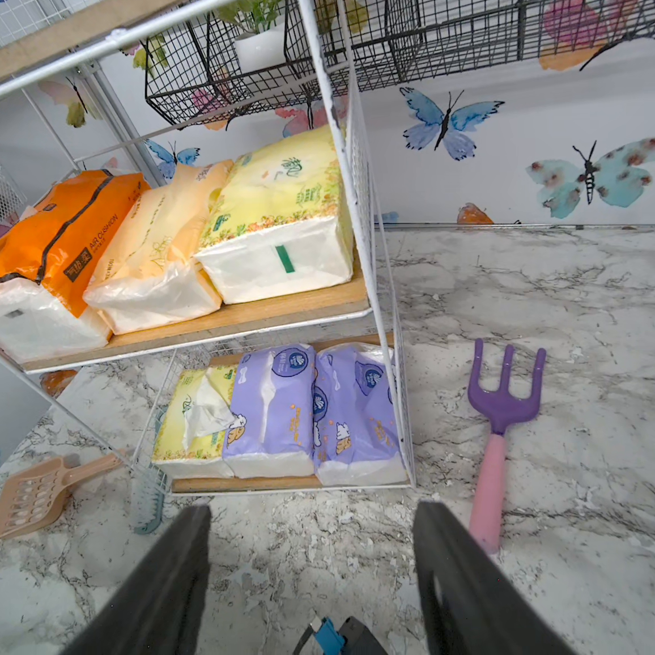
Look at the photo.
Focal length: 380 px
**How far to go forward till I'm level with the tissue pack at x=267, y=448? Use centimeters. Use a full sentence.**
Moving straight along its axis, the tool tip reaches the level of the tissue pack at x=267, y=448 after 23.2 centimeters.

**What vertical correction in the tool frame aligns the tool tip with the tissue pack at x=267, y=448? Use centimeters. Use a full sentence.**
The TCP, moving up or down in the tool frame to center on the tissue pack at x=267, y=448, needs to go 20.6 centimeters down.

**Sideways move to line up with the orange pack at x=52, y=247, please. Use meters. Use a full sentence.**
With respect to the gripper tips, the lateral displacement of the orange pack at x=52, y=247 is 0.176 meters left.

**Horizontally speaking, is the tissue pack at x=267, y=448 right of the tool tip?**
no

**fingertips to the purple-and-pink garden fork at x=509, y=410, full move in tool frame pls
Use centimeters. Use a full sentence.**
In the gripper's frame, the offset from the fingertips to the purple-and-pink garden fork at x=509, y=410 is 21.9 centimeters right, 18.2 centimeters down and 26.1 centimeters forward.

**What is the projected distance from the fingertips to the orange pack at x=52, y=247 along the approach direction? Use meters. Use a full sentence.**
The axial distance from the jaws to the orange pack at x=52, y=247 is 0.190 meters.

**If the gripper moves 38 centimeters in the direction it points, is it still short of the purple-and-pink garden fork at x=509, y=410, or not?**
no

